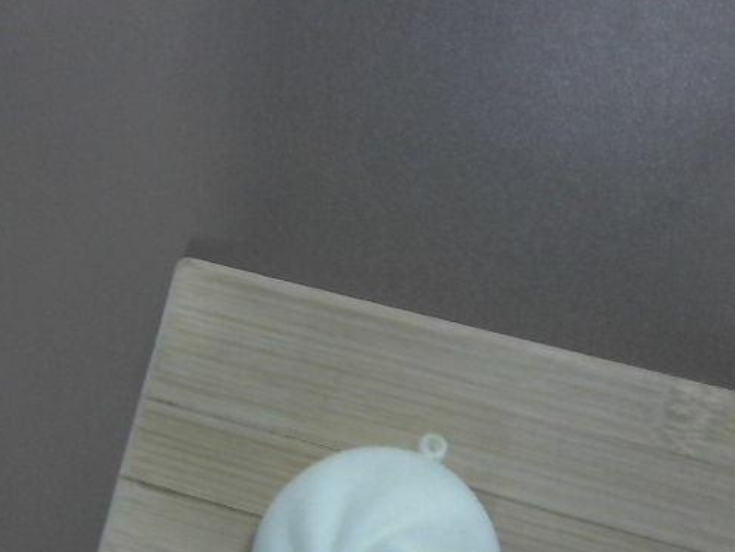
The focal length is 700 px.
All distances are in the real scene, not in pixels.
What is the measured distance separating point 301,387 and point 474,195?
0.253 feet

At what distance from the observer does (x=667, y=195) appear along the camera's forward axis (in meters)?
0.209

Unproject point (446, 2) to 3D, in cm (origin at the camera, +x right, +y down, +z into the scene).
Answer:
(2.4, -8.4, 22.0)

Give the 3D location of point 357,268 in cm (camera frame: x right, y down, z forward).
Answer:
(-0.3, -0.2, 21.0)

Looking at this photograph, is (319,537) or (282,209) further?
(282,209)

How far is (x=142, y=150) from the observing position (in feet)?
0.717

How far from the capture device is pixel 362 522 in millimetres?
160

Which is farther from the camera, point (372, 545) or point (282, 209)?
point (282, 209)

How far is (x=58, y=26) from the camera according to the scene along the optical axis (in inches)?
8.87

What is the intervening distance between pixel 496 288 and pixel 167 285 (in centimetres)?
10.0

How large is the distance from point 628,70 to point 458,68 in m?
0.050

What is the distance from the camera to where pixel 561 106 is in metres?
0.214

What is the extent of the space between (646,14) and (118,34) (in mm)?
163

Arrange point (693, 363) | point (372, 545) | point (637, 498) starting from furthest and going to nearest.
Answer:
point (693, 363), point (637, 498), point (372, 545)

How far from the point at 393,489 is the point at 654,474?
2.74 inches

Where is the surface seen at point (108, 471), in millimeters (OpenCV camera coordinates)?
(-78, 59, 206)

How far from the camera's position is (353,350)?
0.624 feet

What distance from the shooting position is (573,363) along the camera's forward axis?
187 millimetres

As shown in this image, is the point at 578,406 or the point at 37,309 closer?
the point at 578,406

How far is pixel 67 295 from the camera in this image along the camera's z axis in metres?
0.214

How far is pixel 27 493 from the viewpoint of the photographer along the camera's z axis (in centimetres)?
20.6

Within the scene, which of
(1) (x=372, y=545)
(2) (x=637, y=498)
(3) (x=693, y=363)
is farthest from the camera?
(3) (x=693, y=363)

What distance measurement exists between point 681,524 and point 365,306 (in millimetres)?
99
